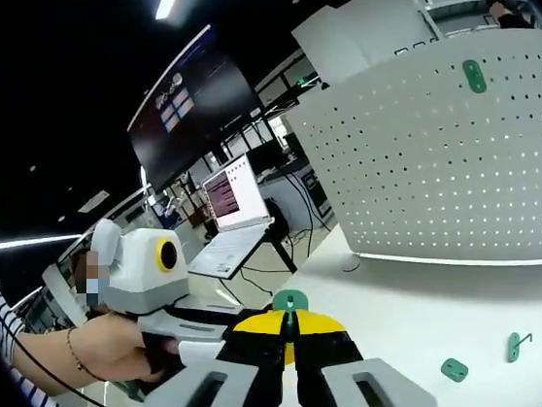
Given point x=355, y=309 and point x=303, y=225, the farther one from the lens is point x=303, y=225.
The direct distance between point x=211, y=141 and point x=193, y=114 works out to 11 cm.
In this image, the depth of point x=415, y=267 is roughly 33 cm.
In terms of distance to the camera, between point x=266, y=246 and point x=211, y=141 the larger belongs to point x=266, y=246.
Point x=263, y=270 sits 222 cm from the camera.
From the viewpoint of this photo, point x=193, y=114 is 57 cm away.
